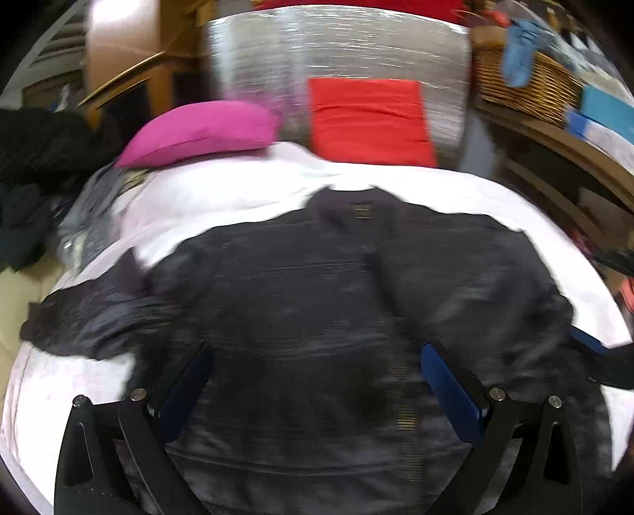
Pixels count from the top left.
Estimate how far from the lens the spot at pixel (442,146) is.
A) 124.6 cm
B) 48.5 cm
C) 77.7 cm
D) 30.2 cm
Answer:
C
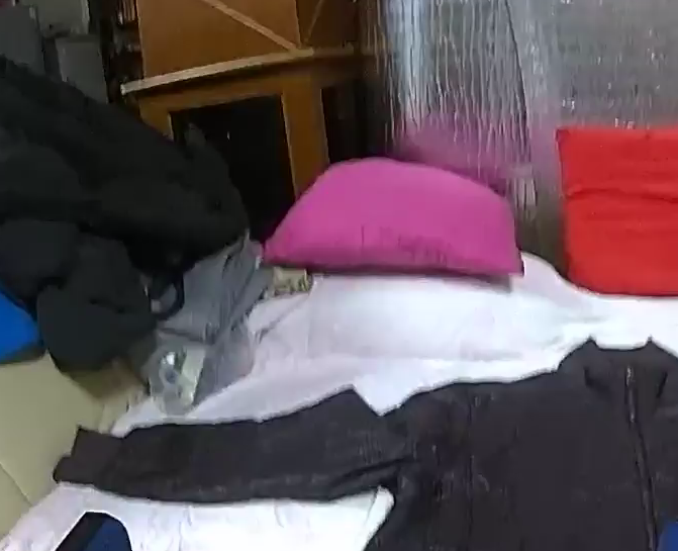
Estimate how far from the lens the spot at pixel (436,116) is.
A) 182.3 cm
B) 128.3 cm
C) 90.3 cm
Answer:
B
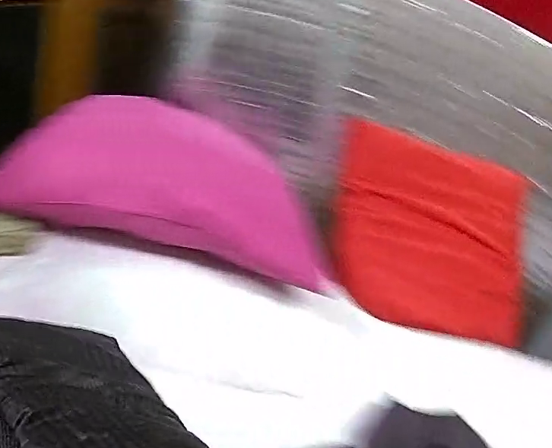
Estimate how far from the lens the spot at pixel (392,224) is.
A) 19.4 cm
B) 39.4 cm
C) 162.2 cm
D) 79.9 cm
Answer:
D
